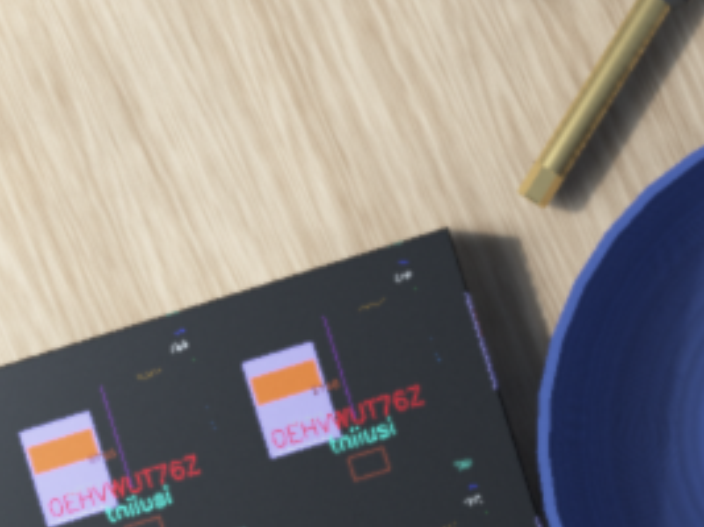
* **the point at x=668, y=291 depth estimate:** 70.2 centimeters.
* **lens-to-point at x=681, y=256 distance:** 70.0 centimeters.
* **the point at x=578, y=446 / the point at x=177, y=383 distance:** 11.3 centimeters.
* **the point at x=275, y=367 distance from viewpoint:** 69.7 centimeters.
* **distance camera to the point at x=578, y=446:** 69.0 centimeters.
